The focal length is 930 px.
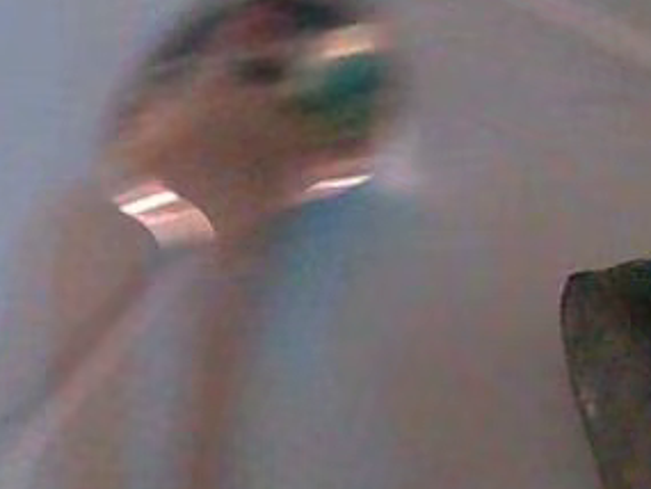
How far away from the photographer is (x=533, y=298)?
10.8cm

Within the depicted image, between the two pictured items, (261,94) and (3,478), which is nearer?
(3,478)

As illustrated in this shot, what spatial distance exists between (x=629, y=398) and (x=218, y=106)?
68 millimetres

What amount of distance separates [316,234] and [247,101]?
0.024 metres

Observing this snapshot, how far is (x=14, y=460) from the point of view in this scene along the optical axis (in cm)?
10.8

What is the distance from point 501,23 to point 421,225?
0.034m

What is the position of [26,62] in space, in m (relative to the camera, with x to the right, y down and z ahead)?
(-0.049, -0.030, 0.146)

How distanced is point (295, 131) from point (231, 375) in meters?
0.035

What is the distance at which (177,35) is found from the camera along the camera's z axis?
0.462ft

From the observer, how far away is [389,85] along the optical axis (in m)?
0.127

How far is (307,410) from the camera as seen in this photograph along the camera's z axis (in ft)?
0.347

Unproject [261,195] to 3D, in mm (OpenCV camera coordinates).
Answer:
(-9, -7, 121)

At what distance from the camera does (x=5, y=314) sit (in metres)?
0.120

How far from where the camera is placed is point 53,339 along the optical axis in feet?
0.382

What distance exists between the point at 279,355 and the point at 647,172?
0.157 ft

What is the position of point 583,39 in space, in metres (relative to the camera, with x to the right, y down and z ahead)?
(0.033, -0.027, 0.127)

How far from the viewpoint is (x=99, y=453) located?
0.107 m

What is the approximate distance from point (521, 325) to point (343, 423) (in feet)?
0.074

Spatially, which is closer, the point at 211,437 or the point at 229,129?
the point at 211,437

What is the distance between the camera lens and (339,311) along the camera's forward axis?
0.366 feet

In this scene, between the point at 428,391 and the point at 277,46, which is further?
the point at 277,46
